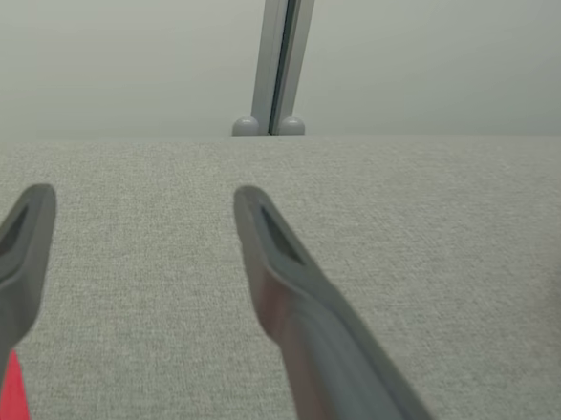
Given pixel column 63, row 181 and pixel column 171, row 7, the farther one from the lens is pixel column 171, row 7.
In this image, the depth of pixel column 324, row 159 is roughly 39.2 centimetres.
As the crow flies, pixel column 171, row 7 to pixel column 161, row 104 is 14.4 centimetres.
The image puts pixel column 463, row 330 at a depth of 25.6 centimetres.
Checking pixel column 80, row 3 against pixel column 161, row 104, the farther from the camera turns out to be pixel column 161, row 104.
Pixel column 235, row 407 and pixel column 80, row 3 sit about 55.7 centimetres from each other.
From where the picture was taken, pixel column 235, row 407 is about 20.2 centimetres away.
